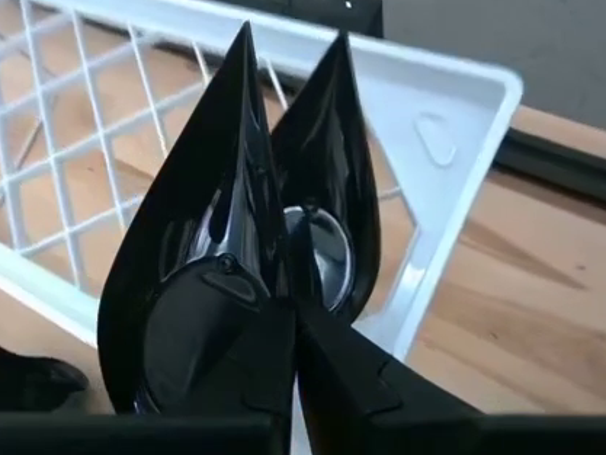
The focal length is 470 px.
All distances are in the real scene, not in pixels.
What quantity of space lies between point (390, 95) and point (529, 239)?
0.515 ft

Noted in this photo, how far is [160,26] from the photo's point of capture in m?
0.19

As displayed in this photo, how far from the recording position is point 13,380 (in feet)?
0.95

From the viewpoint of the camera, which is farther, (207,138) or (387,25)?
(387,25)

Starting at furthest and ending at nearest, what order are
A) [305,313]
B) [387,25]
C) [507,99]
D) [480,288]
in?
[387,25] → [480,288] → [507,99] → [305,313]

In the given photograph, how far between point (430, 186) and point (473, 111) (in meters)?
0.03

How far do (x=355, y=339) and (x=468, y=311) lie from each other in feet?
0.70

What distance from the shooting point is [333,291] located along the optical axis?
0.433ft

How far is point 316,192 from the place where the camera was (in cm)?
13.4

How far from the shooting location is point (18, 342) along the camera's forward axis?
0.33 meters

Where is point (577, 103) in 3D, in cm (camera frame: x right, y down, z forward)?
(58.5, -26.5, 108.4)

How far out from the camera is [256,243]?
114mm

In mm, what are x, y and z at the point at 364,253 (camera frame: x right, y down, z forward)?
(17, 7, 135)

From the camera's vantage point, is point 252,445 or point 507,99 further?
point 507,99

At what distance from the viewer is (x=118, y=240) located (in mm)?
329

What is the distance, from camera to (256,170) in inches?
4.42

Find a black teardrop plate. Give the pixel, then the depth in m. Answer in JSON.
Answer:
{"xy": [218, 249], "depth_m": 0.114}

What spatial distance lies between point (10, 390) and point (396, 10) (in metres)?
1.20

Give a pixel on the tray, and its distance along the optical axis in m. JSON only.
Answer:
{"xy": [422, 133], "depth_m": 0.164}
